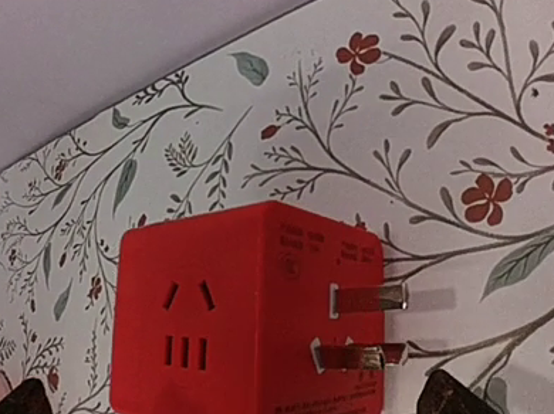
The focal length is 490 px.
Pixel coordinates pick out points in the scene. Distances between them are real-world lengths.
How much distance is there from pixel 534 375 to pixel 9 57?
0.286 meters

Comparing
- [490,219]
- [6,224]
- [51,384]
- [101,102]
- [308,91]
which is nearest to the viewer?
[490,219]

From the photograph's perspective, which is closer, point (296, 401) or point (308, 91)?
point (296, 401)

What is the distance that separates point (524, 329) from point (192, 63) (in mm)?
201

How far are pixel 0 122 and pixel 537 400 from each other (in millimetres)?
365

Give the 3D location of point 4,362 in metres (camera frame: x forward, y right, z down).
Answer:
(0.321, -0.205, 0.126)

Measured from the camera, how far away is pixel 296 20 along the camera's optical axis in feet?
0.652

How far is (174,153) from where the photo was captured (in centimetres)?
23.5

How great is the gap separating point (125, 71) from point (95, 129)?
54 mm

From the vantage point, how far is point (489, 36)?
141 millimetres

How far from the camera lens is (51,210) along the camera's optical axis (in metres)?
0.314

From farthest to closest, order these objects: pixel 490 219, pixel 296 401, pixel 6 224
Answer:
pixel 6 224 > pixel 490 219 > pixel 296 401

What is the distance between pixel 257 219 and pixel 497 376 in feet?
0.265

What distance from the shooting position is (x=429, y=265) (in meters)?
0.142

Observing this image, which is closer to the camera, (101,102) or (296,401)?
(296,401)

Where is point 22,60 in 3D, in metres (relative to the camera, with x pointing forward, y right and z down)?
(0.242, -0.146, -0.083)

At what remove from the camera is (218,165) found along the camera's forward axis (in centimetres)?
21.1

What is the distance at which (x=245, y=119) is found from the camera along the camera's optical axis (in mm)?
207

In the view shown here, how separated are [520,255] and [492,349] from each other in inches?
1.06

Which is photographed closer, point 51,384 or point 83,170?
point 51,384

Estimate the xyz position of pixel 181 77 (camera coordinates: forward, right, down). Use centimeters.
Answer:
(24.5, -5.0, -6.8)

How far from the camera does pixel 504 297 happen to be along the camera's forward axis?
0.125m

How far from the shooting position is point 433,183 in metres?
0.146
